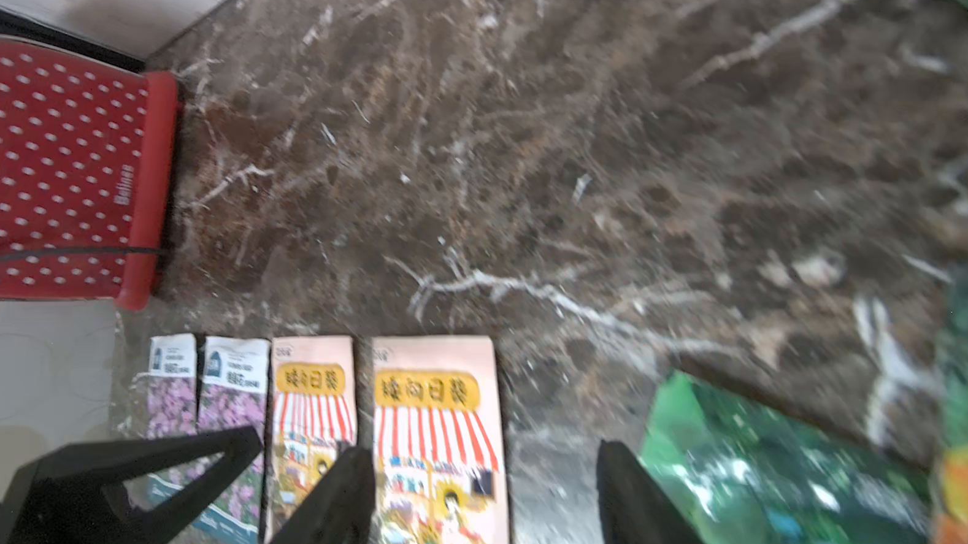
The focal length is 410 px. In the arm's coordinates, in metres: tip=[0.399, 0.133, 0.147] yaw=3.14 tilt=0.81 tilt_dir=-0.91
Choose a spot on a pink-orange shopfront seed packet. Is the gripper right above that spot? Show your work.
Pink-orange shopfront seed packet: pixel (443, 533)
Spot straight below the gripper: (633, 375)
Error right in the image ~ -0.118 m
Error up in the image ~ -0.099 m
Image right, in the arm's axes = (cos(yaw), sin(yaw)) = (cos(3.14), sin(3.14)) = (-1.000, 0.002)
Image up, in the arm's axes = (-sin(yaw), cos(yaw)) = (-0.002, -1.000)
Move = error right * image right + error up * image up = -0.118 * (-1.000, 0.002) + (-0.099) * (-0.002, -1.000) = (0.118, 0.099) m
New position = tip + move = (0.399, 0.133) + (0.118, 0.099) = (0.517, 0.232) m
Length of the move = sqrt(0.118**2 + 0.099**2) = 0.154 m
Lined up (within 0.02 m)? 0.154 >= 0.02, so no
